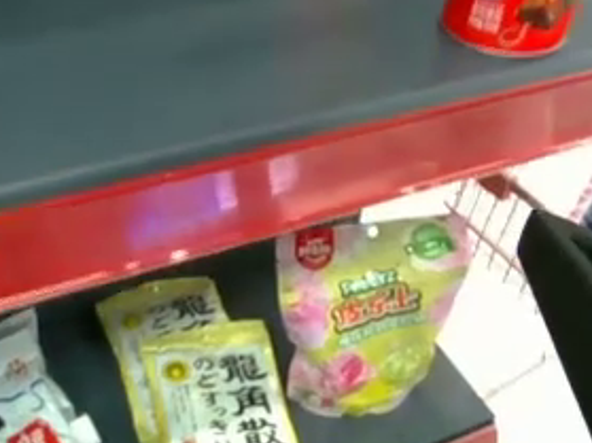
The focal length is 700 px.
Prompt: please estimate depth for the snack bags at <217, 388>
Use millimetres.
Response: 666 millimetres

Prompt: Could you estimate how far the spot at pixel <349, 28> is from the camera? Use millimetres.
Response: 399 millimetres

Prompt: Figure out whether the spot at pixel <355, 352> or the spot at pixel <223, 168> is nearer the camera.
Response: the spot at pixel <223, 168>

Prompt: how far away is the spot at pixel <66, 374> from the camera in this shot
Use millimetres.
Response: 685 millimetres

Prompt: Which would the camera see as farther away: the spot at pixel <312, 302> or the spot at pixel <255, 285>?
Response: the spot at pixel <255, 285>

